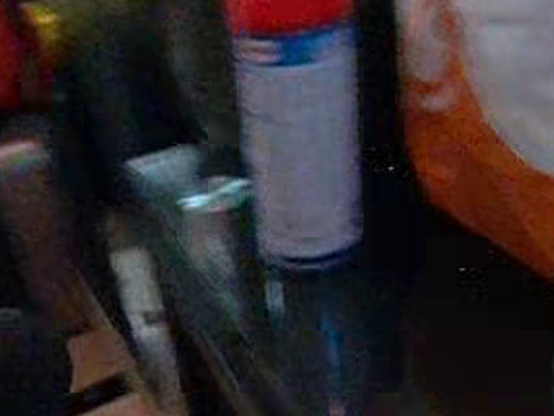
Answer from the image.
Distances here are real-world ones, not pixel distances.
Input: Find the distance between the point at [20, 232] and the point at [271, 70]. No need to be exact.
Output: approximately 0.64 m
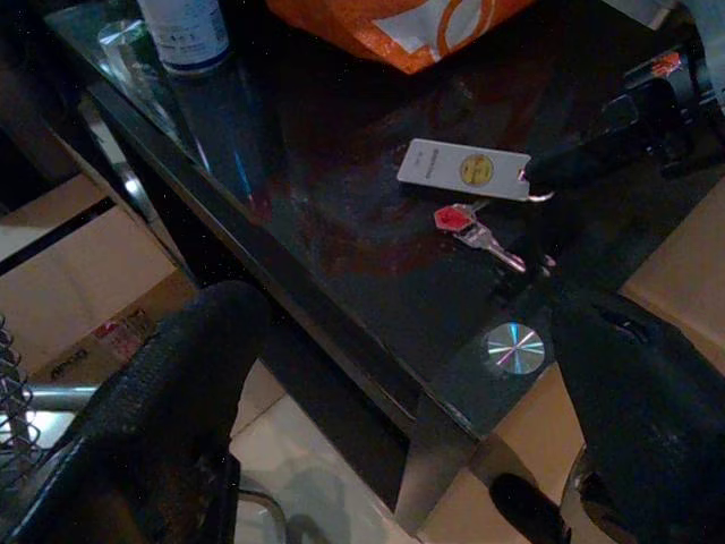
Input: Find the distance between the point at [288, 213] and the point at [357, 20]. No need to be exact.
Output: approximately 0.16 m
